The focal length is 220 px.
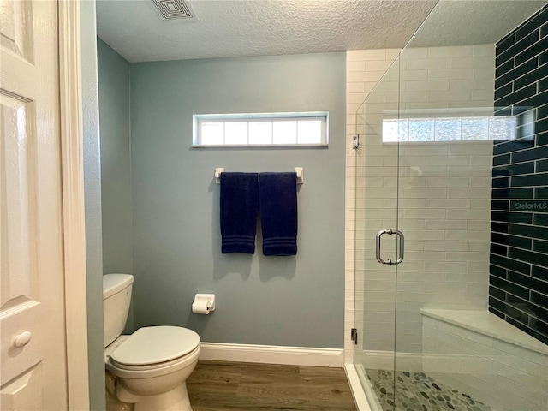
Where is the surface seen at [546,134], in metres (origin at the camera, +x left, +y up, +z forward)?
(-1.39, 0.36, 1.14)

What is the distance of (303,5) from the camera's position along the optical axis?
1210mm

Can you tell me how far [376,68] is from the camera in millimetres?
1585

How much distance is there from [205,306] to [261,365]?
1.99 ft

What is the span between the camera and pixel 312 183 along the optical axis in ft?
5.37

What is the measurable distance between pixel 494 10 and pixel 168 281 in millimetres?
2661

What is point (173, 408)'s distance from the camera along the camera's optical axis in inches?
46.2

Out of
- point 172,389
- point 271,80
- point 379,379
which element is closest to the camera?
point 172,389

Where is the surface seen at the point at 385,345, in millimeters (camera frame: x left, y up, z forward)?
(-723, -906, 1443)

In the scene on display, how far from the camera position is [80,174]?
0.71m

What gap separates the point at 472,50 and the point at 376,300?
66.8 inches

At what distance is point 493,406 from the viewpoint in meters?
1.20

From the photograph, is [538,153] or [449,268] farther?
[449,268]

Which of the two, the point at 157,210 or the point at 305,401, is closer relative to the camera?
the point at 305,401

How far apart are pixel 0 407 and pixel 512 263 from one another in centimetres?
221

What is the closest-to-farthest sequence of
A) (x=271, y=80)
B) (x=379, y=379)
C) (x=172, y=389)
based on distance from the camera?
(x=172, y=389)
(x=379, y=379)
(x=271, y=80)

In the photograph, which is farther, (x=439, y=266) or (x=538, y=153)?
(x=439, y=266)

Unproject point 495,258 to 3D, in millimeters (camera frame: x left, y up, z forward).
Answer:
(-1371, -326, 1381)

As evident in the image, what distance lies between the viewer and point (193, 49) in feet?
5.13

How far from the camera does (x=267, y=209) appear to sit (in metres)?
1.60

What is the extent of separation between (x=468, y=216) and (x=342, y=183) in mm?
814

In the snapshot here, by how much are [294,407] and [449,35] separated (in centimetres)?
239

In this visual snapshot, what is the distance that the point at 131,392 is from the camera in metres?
1.12
